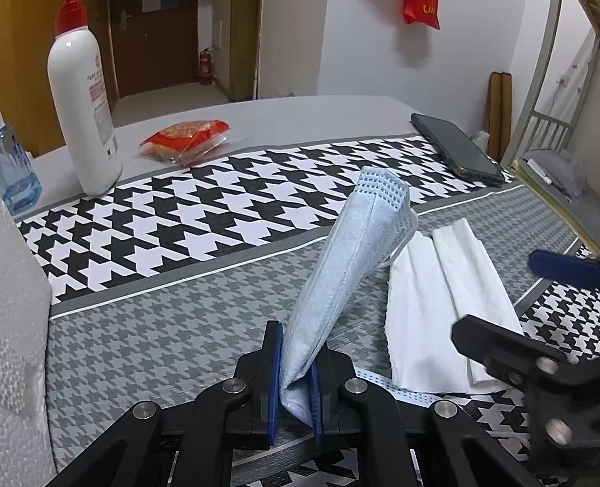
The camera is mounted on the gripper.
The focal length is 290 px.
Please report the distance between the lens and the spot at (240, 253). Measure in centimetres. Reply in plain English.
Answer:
Seen from the camera, the spot at (240, 253) lies at a depth of 17.8 cm.
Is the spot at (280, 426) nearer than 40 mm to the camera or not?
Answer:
no
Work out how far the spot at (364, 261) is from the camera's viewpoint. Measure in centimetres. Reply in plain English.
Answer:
The spot at (364, 261) is at a depth of 10.0 cm.
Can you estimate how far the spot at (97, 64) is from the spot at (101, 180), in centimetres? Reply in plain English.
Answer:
From the spot at (101, 180) to the spot at (97, 64) it is 10.2 cm.
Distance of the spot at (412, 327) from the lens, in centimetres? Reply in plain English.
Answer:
The estimated depth of the spot at (412, 327) from the camera is 14.4 cm.
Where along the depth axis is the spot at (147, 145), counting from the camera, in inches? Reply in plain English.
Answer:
Along the camera's viewing axis, the spot at (147, 145) is 9.8 in out.
